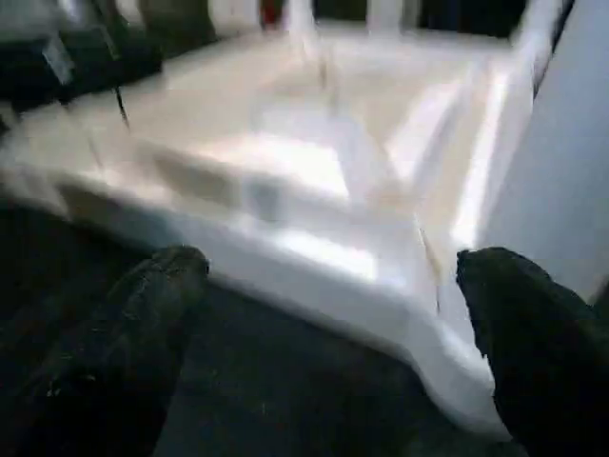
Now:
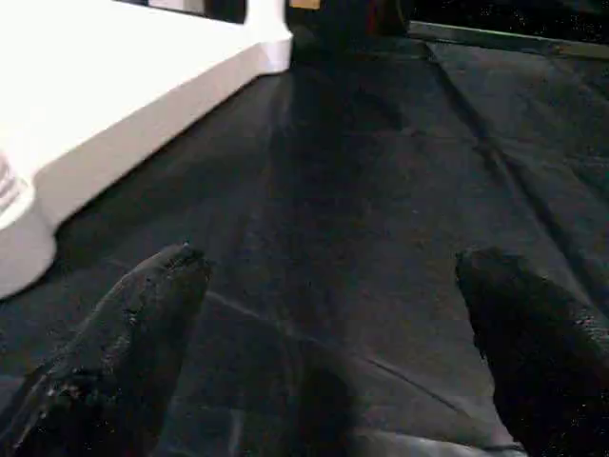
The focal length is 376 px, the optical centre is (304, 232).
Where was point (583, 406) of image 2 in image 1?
on the gripper
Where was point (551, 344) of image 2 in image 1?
on the gripper
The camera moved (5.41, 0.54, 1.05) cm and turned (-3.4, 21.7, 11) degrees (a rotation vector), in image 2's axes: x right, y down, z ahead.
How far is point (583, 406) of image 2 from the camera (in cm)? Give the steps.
Same point in image 1: it moves with the camera, so can't triangulate
Depth by eye ≈ 6.0 cm
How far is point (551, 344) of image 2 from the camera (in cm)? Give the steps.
Same point in image 1: it moves with the camera, so can't triangulate
Depth by eye ≈ 6.7 cm
